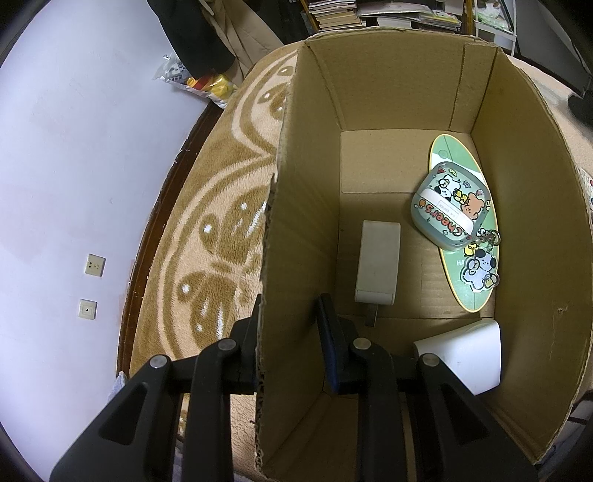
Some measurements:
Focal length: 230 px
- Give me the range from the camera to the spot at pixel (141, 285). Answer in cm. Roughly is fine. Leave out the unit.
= 89
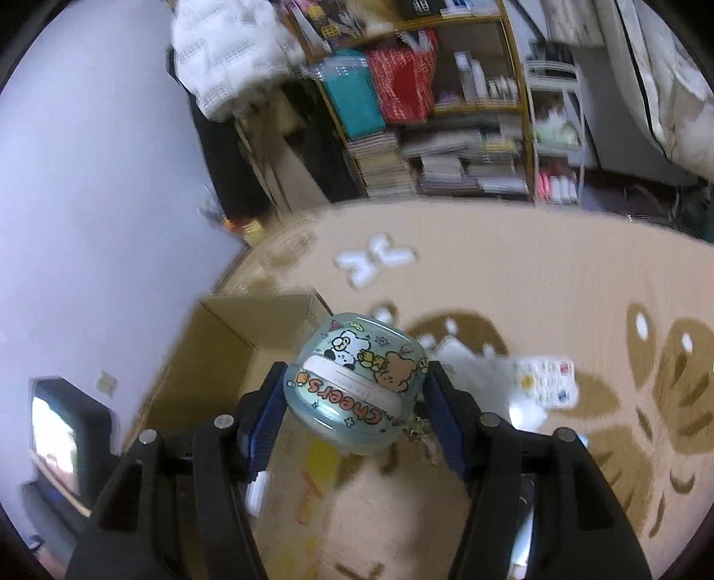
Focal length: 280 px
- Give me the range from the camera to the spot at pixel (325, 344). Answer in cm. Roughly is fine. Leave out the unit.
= 11
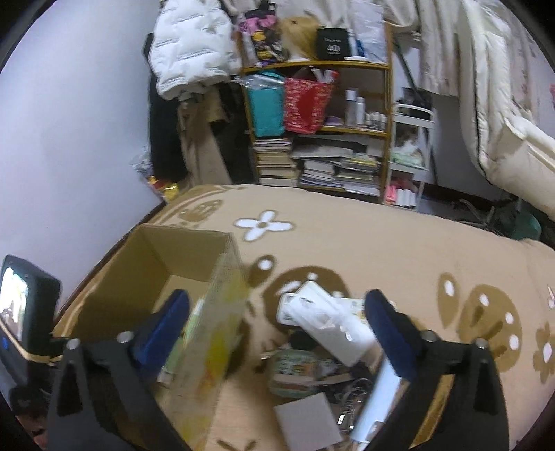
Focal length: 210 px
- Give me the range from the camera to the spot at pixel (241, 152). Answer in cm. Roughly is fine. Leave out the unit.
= 113
